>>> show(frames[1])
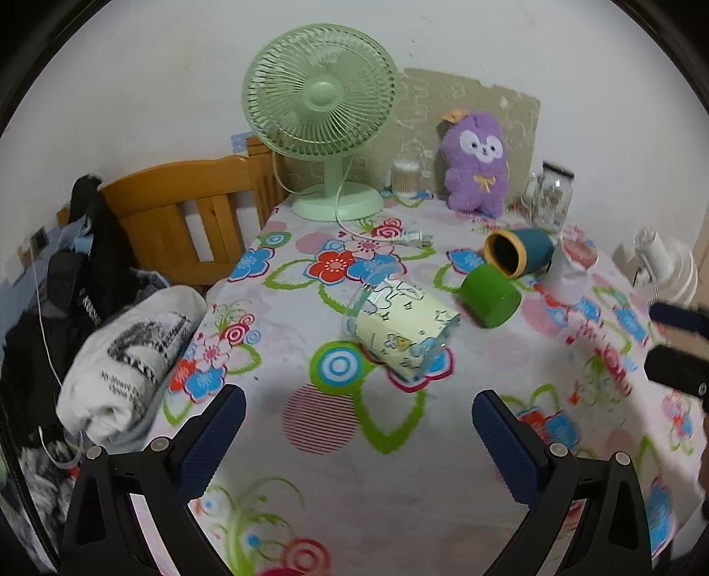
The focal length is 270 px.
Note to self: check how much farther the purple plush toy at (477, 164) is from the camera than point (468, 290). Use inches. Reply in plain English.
Roughly 6.5 in farther from the camera.

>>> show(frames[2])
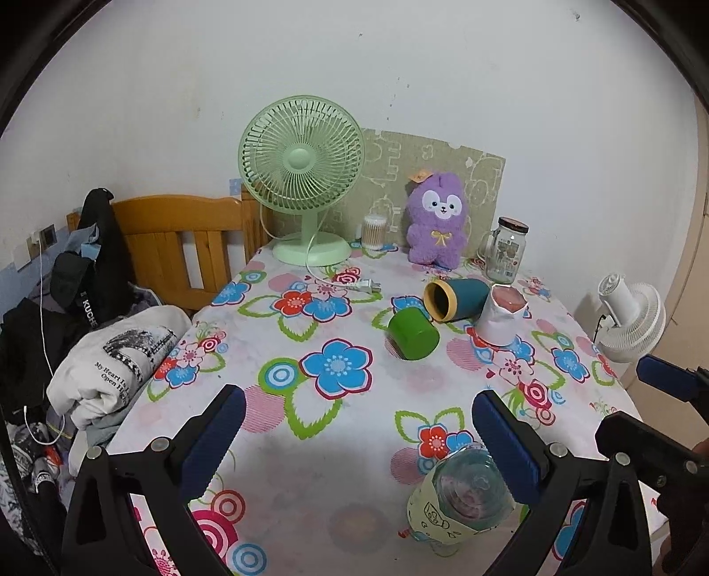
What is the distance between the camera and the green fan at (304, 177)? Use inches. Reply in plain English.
Looks like 16.1 in.

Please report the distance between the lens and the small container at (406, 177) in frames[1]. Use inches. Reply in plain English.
19.9 in from the camera.

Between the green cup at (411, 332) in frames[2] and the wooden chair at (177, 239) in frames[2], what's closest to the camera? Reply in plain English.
That would be the green cup.

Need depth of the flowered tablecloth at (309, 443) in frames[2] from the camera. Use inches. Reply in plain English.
The flowered tablecloth at (309, 443) in frames[2] sits about 9.0 in away.

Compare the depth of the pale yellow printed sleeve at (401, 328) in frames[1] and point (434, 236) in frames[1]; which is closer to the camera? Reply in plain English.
The pale yellow printed sleeve at (401, 328) in frames[1], it seems.

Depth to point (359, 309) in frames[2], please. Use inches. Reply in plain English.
That's 16.7 in.

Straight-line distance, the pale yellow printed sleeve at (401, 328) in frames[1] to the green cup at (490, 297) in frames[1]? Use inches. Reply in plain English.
I get 4.4 in.

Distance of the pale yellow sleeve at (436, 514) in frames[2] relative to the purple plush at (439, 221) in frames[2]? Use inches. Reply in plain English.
roughly 21.3 in

